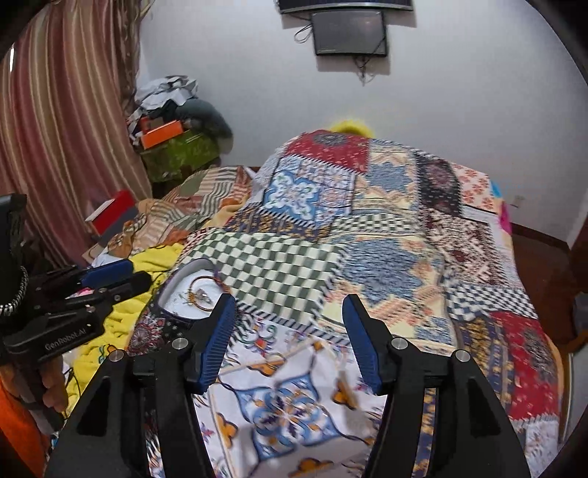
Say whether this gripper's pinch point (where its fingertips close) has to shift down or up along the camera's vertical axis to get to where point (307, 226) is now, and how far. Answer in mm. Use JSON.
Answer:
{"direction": "up", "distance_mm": 72}

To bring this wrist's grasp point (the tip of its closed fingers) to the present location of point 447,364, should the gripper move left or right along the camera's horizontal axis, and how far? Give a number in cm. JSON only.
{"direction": "right", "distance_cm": 6.0}

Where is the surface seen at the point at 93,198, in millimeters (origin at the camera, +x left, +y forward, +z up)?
(1396, 1182, 323)

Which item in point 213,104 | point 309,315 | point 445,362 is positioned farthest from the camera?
point 213,104

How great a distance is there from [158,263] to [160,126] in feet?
3.761

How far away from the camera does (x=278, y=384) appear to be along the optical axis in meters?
0.208

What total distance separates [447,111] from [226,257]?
133.9 centimetres

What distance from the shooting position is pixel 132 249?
0.663 meters

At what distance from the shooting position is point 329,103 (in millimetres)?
1139

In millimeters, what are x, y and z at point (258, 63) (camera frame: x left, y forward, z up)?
(176, 1085, 1115)

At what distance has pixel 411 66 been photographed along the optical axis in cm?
78.5

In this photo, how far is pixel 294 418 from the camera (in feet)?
0.582

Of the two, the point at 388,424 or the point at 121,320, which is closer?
the point at 388,424

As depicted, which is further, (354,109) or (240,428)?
(354,109)

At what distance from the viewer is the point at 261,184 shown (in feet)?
1.854

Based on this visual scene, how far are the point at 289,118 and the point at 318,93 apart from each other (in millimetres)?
259

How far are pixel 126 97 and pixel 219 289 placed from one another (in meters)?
2.001

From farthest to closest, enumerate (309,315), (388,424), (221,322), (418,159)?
(418,159), (309,315), (221,322), (388,424)

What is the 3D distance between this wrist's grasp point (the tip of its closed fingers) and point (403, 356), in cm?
7.5

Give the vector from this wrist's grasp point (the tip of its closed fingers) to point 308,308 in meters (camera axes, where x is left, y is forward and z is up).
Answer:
(-0.024, 0.120, -0.038)

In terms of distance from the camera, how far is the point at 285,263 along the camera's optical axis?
307 millimetres

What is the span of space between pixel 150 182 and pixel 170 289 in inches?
62.59

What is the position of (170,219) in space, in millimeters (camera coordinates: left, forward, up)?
(433, 769, 87)

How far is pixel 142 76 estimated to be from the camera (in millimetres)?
1281

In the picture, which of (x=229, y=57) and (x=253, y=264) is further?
(x=229, y=57)

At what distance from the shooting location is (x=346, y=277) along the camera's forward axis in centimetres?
26.8

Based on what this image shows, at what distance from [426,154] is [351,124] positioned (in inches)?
28.93
